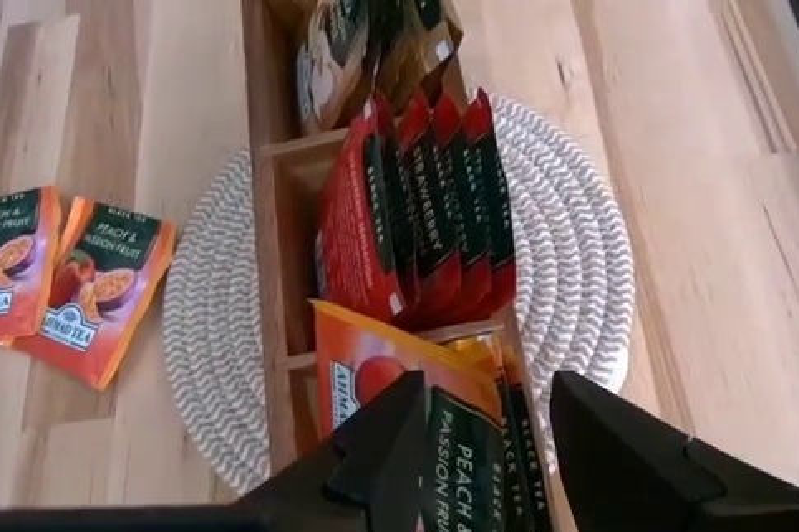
Is the orange sachets near (453, 438) less than 5 cm from where the fingers end? Format: JSON
Answer: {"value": true}
